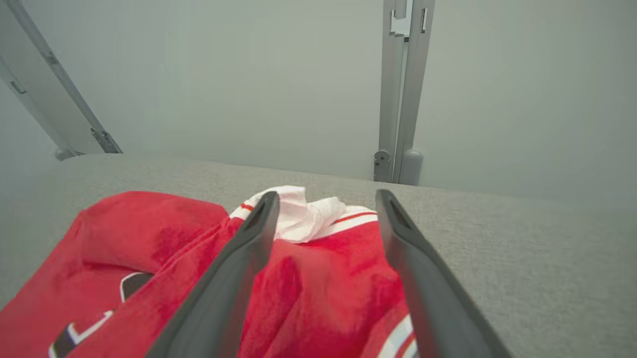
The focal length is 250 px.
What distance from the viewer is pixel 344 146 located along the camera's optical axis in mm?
583

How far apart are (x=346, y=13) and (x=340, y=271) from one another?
43.0 cm

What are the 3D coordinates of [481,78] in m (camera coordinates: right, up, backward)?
(0.280, 0.173, -0.414)

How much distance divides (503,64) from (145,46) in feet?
2.518

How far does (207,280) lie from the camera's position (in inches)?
2.58

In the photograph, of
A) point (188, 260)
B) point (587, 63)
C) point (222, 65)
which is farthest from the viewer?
point (222, 65)

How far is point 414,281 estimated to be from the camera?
70 mm

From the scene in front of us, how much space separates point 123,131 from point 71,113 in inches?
7.35

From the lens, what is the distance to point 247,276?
0.074 meters

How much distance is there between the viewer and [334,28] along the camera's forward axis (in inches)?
17.11

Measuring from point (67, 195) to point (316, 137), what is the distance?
0.454 meters

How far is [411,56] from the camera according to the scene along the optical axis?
16.91 inches

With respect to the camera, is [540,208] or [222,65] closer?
[540,208]

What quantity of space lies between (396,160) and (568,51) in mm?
334

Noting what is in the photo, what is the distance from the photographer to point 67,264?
20.6cm

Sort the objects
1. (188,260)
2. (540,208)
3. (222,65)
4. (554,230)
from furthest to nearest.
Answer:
(222,65) → (540,208) → (554,230) → (188,260)

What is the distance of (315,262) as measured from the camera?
156mm

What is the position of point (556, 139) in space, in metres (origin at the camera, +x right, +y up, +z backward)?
(0.430, 0.072, -0.428)

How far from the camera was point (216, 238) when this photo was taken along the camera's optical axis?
0.161 m

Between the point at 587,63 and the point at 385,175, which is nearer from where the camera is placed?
the point at 587,63

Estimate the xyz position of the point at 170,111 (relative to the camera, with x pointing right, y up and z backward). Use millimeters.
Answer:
(-426, 195, -696)

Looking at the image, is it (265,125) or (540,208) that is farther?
(265,125)

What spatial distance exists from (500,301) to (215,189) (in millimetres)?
303
